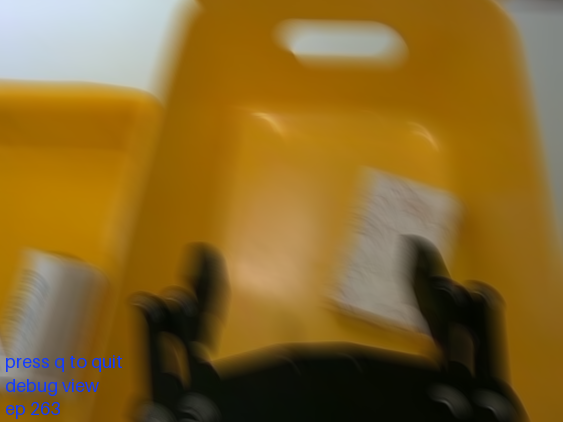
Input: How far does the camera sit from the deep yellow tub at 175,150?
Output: About 27 cm.
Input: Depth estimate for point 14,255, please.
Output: About 33 cm.
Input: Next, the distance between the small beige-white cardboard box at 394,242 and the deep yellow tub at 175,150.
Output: About 15 cm.
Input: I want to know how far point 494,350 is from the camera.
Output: About 13 cm.
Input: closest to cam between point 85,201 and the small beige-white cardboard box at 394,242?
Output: The small beige-white cardboard box at 394,242.
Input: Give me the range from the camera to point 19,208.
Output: About 34 cm.
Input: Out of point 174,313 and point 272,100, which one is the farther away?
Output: Point 272,100.
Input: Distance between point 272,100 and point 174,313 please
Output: About 24 cm.
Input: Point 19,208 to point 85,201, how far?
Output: About 5 cm.
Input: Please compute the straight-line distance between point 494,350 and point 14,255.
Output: About 33 cm.
